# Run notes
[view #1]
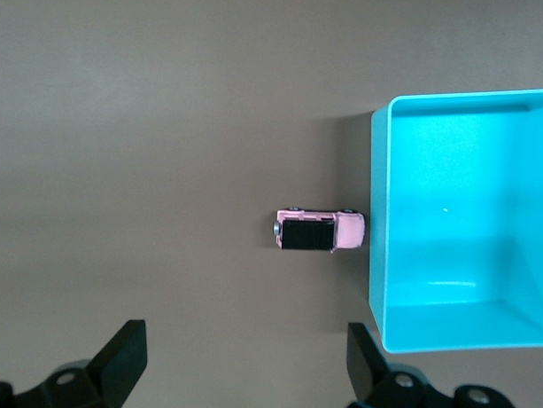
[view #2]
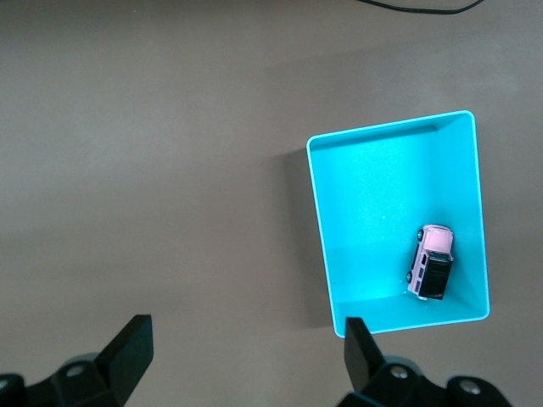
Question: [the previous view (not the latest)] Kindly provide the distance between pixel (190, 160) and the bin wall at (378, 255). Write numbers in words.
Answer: Twenty-eight centimetres

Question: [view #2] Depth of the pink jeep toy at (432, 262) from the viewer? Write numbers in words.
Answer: Forty-nine centimetres

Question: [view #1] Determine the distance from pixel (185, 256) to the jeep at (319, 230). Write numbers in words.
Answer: Twenty centimetres

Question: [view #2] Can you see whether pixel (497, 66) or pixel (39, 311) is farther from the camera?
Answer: Pixel (39, 311)

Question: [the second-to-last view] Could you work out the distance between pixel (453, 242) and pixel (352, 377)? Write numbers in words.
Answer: Forty-three centimetres

